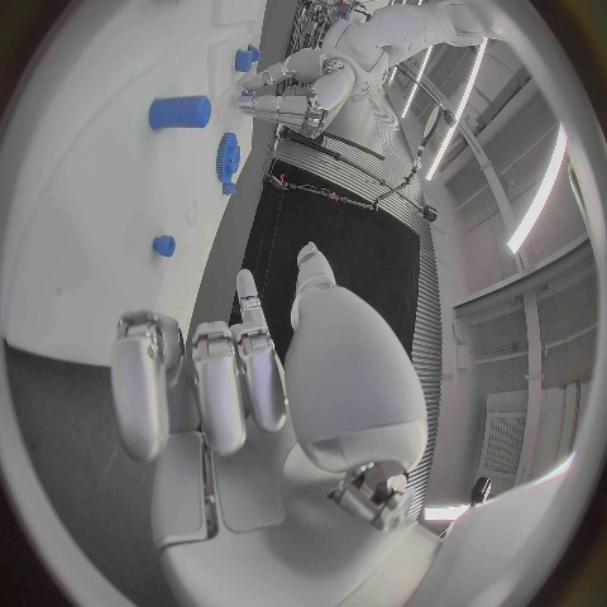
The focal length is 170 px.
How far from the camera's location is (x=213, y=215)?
237 millimetres

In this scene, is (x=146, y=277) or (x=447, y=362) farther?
(x=447, y=362)

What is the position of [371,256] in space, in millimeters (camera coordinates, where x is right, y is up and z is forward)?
(531, 273, 1150)

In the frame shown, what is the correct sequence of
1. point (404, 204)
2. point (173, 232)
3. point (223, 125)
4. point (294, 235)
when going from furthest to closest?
1. point (404, 204)
2. point (294, 235)
3. point (223, 125)
4. point (173, 232)

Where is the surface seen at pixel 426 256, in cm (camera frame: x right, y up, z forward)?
(131.2, 38.4, 141.5)

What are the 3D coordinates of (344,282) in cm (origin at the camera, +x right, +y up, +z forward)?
(30.8, 10.8, 109.4)

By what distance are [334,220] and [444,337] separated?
58.97 inches

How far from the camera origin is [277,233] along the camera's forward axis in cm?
107.0

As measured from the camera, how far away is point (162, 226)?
0.365 feet

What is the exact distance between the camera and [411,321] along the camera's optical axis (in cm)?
122.8

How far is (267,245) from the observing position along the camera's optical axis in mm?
1067

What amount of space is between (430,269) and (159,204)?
1.980 meters

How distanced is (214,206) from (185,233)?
9.3cm

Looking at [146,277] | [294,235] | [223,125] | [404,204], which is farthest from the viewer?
[404,204]

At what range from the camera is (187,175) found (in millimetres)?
130

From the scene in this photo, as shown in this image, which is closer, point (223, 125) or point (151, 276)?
point (151, 276)

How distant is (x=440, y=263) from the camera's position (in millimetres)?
1519

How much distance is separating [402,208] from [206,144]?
1.726 m

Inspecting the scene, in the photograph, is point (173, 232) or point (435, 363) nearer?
point (173, 232)

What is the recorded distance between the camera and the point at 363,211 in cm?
115.5

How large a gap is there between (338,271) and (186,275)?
1.001 meters

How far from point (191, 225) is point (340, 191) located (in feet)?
3.938

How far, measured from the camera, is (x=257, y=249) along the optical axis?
3.478 ft
